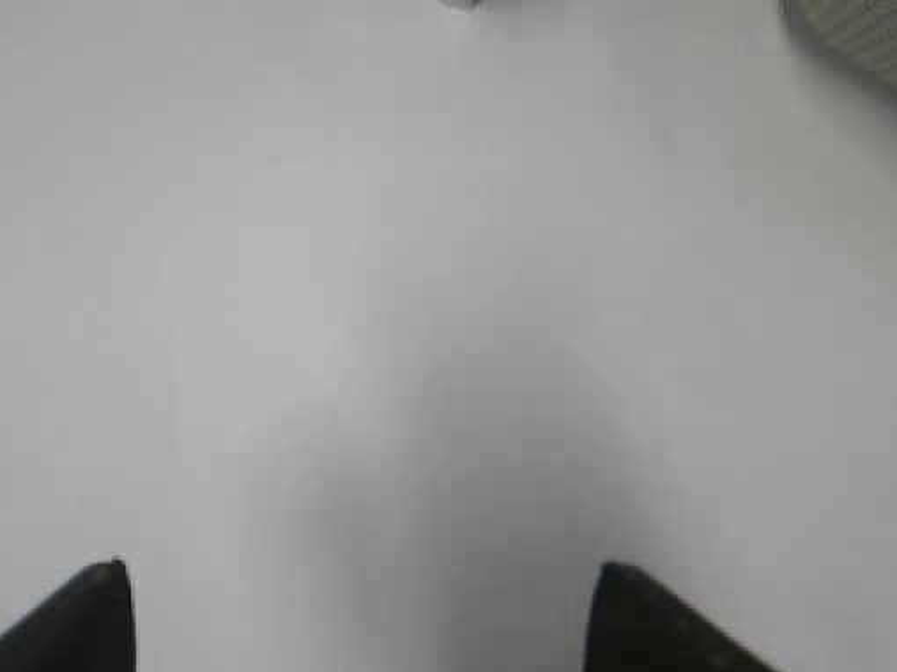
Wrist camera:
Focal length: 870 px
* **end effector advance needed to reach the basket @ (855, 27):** 18.8 centimetres
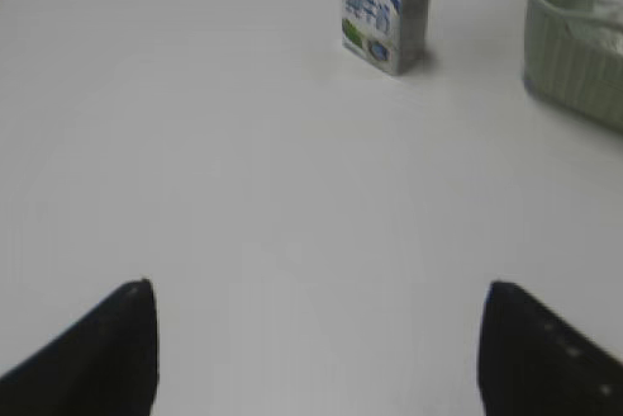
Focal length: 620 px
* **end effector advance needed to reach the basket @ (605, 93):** 32.8 centimetres
